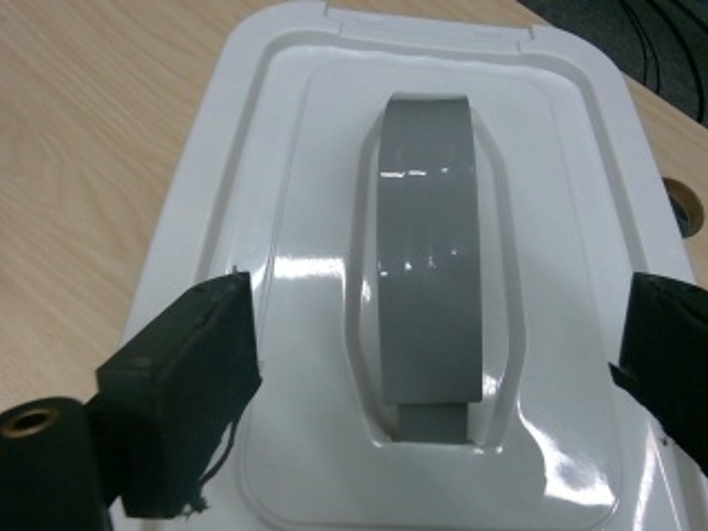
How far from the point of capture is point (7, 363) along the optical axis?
0.284 m

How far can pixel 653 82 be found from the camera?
3.728 ft

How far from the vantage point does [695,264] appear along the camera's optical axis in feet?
1.016

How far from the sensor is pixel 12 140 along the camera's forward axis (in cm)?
33.2

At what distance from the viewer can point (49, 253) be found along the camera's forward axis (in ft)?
1.006

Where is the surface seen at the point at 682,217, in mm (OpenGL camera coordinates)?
(242, 35, -332)

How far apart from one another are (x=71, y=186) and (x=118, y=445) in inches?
11.88

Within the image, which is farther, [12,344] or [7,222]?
[7,222]

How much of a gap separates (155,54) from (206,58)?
0.118ft

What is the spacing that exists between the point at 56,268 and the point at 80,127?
9.9 centimetres

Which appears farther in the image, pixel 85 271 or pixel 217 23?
pixel 217 23

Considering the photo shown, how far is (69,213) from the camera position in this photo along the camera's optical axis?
31.5 cm

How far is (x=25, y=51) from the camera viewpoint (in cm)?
35.5

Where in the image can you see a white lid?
(262,142)

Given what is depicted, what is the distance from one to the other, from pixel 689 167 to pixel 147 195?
38.3 cm

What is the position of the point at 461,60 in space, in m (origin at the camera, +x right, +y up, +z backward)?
(0.064, 0.121, -0.279)

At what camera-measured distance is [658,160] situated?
1.103 feet

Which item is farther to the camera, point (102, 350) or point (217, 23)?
point (217, 23)
